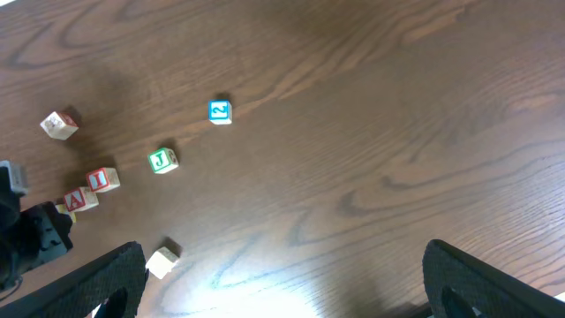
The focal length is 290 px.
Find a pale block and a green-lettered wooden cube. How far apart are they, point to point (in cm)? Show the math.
Pale block: pixel (81, 200), depth ≈ 42.6 cm
Green-lettered wooden cube: pixel (163, 162), depth ≈ 42.8 cm
Gap across the image ≈ 13.6 cm
Depth gap = 42.8 - 42.6 = 0.2 cm
Straight-line distance = √(gap across the image² + depth gap²) = √(13.6² + 0.2²) = 13.6 cm
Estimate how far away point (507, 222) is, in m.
0.440
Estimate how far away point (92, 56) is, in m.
0.476
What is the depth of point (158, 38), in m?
0.477
